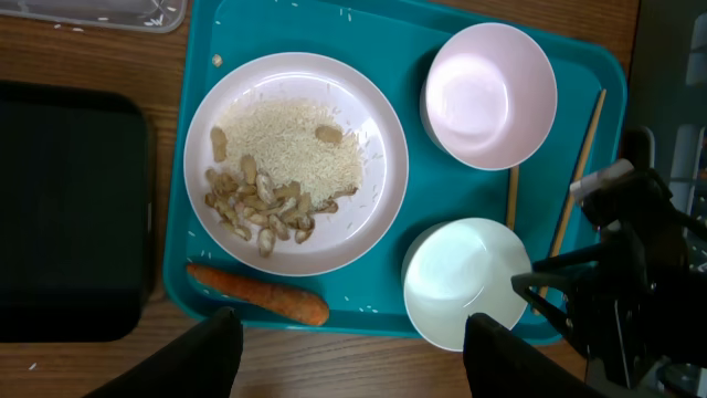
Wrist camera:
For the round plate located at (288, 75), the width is 0.185 m.
